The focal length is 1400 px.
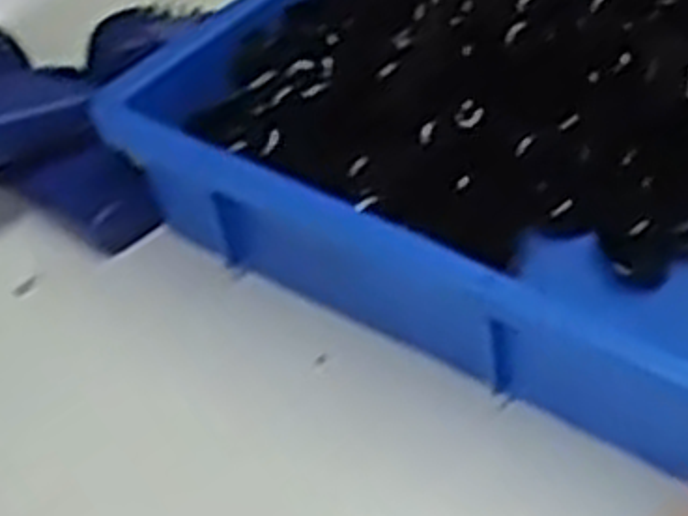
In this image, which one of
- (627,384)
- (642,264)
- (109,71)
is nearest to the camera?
(627,384)

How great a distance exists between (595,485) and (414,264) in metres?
0.12

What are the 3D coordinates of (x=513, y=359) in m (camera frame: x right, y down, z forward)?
(0.069, 0.042, 0.573)

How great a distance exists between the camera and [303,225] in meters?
0.62

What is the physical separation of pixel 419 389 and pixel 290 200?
9.8 centimetres

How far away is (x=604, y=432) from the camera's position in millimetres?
570

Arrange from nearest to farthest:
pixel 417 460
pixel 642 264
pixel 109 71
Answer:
1. pixel 417 460
2. pixel 642 264
3. pixel 109 71

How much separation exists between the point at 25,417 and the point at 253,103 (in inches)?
6.70

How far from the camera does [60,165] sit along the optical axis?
28.46 inches

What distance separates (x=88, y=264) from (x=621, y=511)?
30.0cm

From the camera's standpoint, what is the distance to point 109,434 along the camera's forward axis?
0.64m

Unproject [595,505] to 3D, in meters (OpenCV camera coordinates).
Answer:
(0.097, 0.097, 0.540)

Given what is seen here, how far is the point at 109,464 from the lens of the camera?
24.78 inches

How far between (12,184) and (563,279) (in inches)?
10.93

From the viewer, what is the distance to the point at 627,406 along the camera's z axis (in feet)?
1.78

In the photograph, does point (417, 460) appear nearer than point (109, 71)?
Yes

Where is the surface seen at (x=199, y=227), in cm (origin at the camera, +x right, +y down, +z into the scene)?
(-6.5, -1.4, 68.1)

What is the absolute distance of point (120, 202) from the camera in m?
0.70

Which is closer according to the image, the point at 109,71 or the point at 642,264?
the point at 642,264

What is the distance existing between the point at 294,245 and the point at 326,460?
3.88 inches

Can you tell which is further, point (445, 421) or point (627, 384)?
point (445, 421)

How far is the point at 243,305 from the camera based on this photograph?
0.67 m

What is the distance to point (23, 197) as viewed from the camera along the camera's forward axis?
0.73 m
